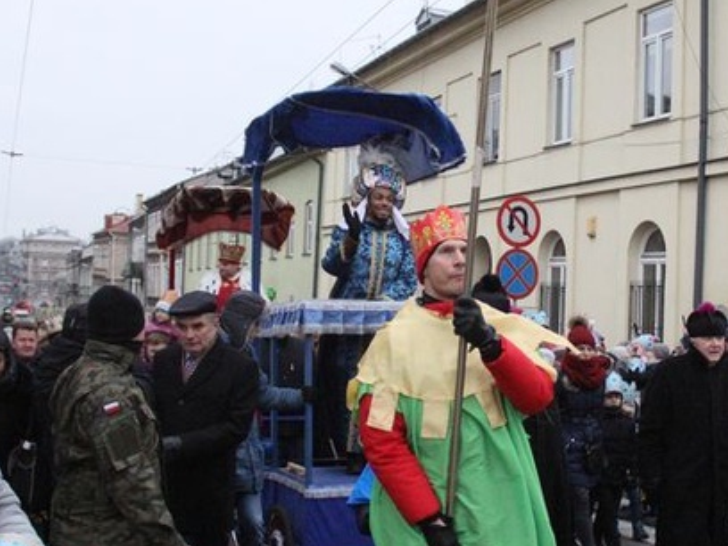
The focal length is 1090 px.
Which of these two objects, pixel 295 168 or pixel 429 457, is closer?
pixel 429 457

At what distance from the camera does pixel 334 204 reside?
1327 inches

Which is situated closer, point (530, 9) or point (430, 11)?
point (530, 9)

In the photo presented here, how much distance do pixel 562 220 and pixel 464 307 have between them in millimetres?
16921

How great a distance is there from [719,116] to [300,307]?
437 inches

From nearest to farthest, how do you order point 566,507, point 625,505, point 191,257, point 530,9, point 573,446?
point 566,507, point 573,446, point 625,505, point 530,9, point 191,257

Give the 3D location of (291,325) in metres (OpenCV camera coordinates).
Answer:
(-0.44, 0.32, 6.71)

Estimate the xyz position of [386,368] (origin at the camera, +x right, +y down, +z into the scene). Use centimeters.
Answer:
(8, 35, 395)

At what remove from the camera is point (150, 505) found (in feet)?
13.2

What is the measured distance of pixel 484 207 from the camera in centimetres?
2375

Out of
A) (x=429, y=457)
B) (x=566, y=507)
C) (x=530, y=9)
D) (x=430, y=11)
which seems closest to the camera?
(x=429, y=457)

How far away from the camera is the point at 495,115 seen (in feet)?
78.2

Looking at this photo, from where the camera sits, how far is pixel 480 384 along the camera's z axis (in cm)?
391

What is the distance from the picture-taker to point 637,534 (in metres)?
9.27

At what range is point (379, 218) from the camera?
24.0 ft

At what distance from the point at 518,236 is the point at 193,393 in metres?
6.60

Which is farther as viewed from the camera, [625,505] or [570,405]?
[625,505]

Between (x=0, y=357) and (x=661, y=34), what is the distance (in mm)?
14120

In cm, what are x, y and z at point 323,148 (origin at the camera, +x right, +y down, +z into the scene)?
(-30, -93, 829)

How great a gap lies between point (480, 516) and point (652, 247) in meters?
14.9

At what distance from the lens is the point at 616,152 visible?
1846 centimetres

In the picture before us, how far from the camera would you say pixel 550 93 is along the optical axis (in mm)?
21015

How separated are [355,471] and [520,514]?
10.3 ft
